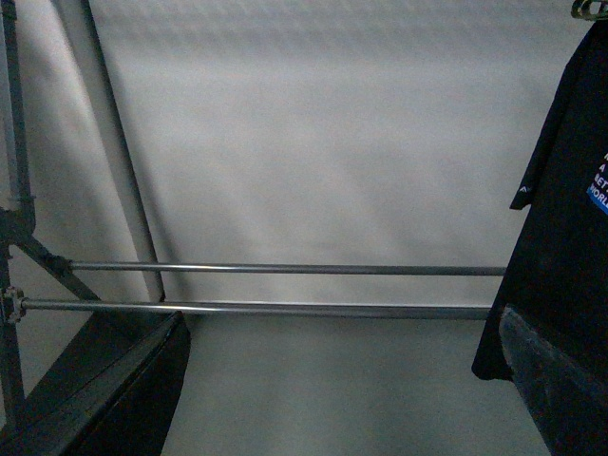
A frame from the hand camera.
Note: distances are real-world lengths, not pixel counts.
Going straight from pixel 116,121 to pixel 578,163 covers 120 centimeters.
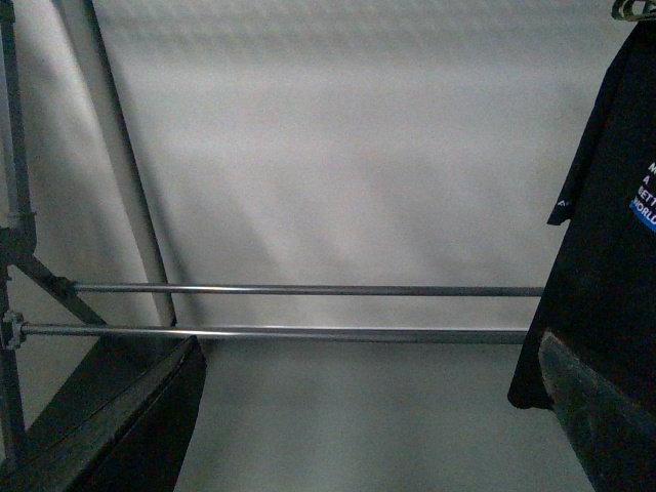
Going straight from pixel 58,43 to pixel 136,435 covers 122 centimeters.
